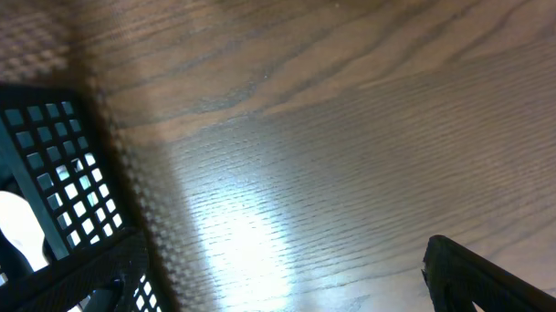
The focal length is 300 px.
What direction, left or right, puts the gripper in line with the black basket located at (47, 137)?
To grasp the black basket located at (47, 137), the jaws have to slide left.

Given the gripper's current pointing direction, how far ahead of the fingertips is the black basket located at (47, 137)?
In the gripper's forward direction, the gap from the tips to the black basket located at (47, 137) measures 8.4 centimeters.

